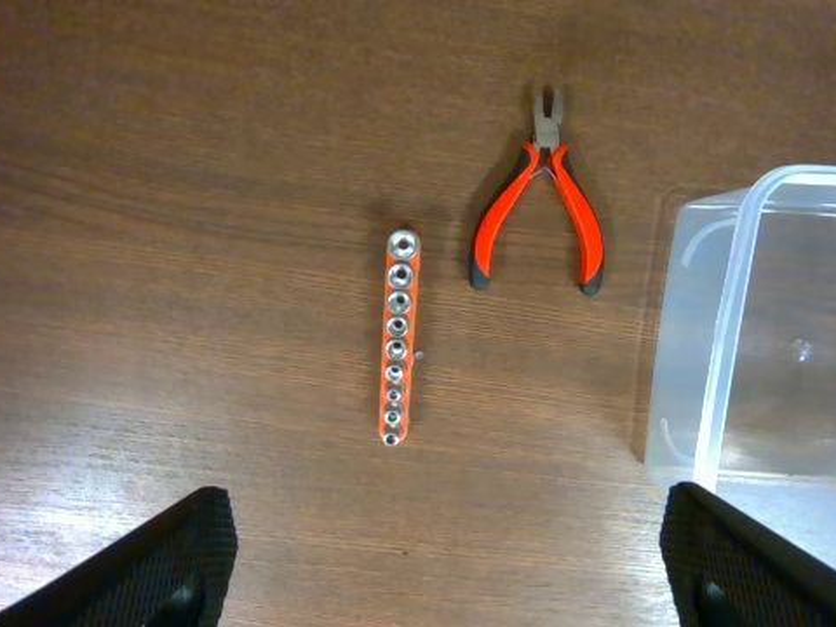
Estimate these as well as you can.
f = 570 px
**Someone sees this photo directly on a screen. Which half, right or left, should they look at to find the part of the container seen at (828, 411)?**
right

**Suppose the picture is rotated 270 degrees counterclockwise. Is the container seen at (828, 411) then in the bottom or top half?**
bottom

